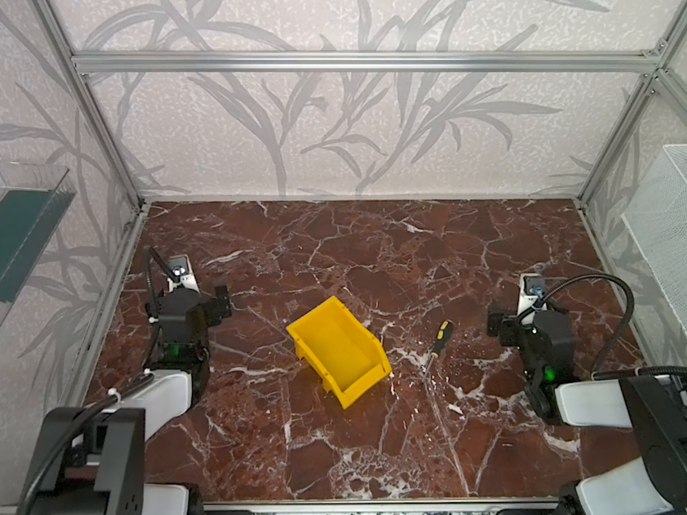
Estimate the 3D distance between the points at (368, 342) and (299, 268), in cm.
28.2
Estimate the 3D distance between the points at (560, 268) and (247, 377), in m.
0.746
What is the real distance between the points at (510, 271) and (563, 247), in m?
0.164
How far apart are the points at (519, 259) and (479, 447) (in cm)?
45.4
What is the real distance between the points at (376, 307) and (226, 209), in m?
0.478
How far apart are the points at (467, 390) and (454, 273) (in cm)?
27.7
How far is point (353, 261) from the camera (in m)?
1.113
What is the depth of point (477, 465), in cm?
82.5
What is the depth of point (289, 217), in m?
1.207
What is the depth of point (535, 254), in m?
1.135
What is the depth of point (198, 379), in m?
0.674
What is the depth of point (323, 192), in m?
1.270
